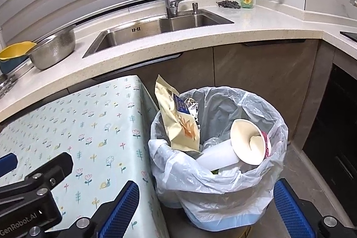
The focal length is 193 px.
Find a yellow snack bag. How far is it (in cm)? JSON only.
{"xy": [178, 126], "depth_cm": 30.6}
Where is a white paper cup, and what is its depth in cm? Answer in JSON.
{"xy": [247, 142], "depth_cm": 32.7}
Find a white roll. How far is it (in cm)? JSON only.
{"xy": [214, 156], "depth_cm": 34.1}
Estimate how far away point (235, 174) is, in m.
0.264
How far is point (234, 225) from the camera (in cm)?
33.3
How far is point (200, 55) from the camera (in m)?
0.589
